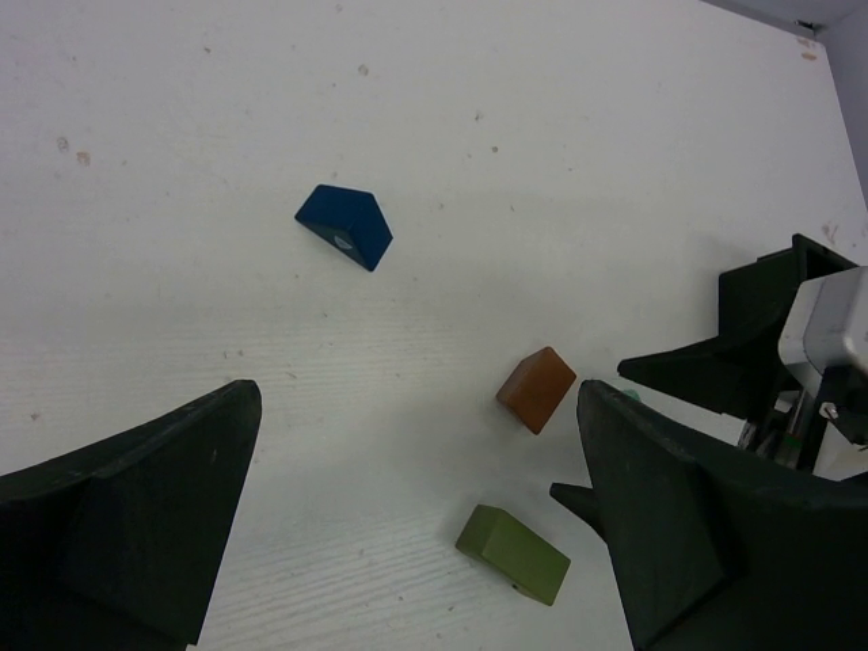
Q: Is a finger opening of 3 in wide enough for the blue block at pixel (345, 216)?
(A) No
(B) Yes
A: B
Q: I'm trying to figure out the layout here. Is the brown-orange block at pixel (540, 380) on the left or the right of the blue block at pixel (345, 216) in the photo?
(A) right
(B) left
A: A
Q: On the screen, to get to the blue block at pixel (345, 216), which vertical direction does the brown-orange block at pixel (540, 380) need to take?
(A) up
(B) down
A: A
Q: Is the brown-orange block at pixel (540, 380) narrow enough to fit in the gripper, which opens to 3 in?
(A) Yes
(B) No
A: A
